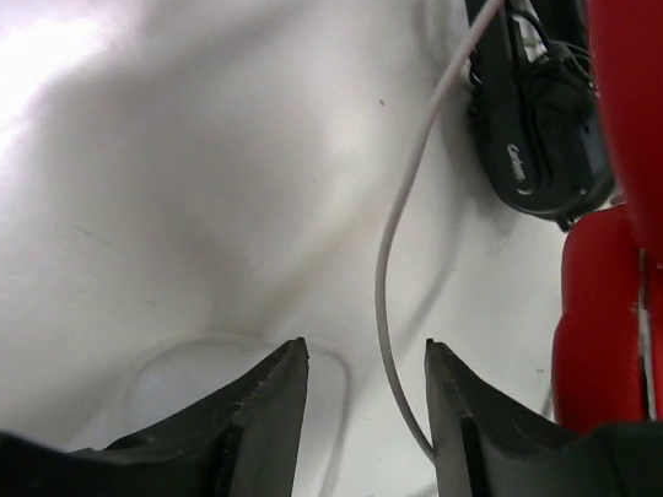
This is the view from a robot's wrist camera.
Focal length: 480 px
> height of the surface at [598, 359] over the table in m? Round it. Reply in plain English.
It's 0.12m up.
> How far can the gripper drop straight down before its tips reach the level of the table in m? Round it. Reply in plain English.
The drop is 0.05m.
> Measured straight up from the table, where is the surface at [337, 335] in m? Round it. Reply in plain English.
Its height is 0.00m.
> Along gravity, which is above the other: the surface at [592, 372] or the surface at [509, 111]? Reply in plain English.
The surface at [592, 372] is higher.
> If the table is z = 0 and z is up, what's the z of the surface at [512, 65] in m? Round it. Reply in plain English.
It's 0.04m up.
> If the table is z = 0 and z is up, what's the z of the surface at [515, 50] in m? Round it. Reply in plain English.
Its height is 0.04m.
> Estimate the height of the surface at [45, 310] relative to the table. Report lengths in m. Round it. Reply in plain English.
Its height is 0.00m.
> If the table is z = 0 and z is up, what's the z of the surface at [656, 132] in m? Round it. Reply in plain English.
Its height is 0.13m.
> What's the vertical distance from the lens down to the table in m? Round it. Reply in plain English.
The camera is at 0.15m.
